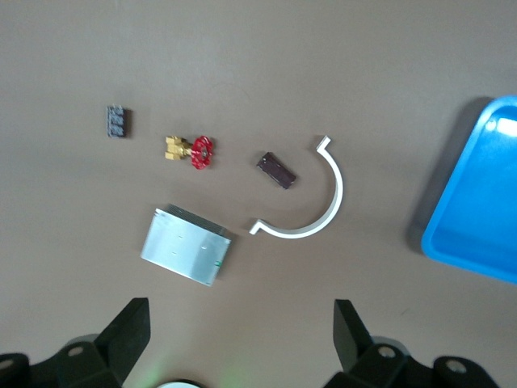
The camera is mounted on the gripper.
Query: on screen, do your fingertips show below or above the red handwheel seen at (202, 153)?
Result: Below.
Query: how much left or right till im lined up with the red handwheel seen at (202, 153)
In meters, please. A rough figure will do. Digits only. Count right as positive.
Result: -0.08
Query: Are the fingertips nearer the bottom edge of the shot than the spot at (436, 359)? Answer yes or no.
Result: No.
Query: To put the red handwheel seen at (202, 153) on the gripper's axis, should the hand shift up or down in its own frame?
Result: up
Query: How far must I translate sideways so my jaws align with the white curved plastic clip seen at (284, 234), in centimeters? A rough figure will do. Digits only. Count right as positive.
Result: 5
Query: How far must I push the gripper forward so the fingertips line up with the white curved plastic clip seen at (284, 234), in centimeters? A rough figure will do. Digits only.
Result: 36
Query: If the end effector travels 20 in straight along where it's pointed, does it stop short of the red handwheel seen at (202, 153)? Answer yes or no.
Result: No.
